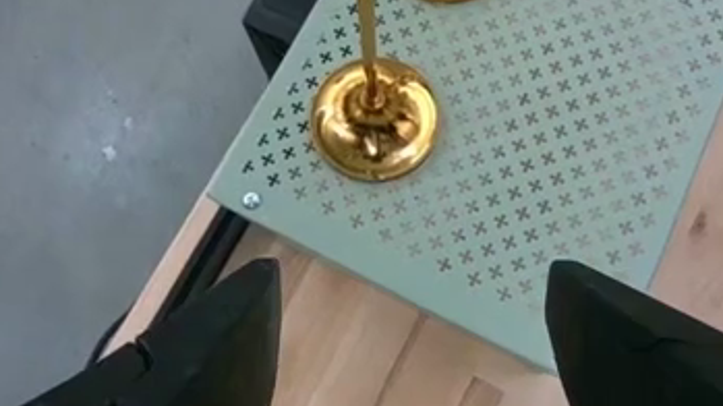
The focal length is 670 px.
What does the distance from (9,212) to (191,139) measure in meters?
0.40

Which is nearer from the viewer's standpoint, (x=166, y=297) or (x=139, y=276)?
(x=166, y=297)

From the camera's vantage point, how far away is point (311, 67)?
35.9 cm

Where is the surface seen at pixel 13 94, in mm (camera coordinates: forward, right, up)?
(1409, -743, 232)

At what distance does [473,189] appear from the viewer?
340mm

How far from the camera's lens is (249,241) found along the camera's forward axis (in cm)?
47.7

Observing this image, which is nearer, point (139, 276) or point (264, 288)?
point (264, 288)

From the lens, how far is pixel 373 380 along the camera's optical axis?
453mm

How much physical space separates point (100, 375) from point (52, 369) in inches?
53.73

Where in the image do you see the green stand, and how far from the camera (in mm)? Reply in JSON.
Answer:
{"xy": [597, 81], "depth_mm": 349}

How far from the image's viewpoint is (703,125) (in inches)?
13.39

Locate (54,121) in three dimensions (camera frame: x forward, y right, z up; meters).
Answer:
(1.389, -0.643, 0.172)

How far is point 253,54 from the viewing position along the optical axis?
1.39m

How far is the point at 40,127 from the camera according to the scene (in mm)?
1388

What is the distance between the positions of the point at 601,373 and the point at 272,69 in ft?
3.08

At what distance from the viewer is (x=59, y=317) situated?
129.8 cm

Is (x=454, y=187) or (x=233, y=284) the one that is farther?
(x=454, y=187)

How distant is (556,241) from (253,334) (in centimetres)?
26.8
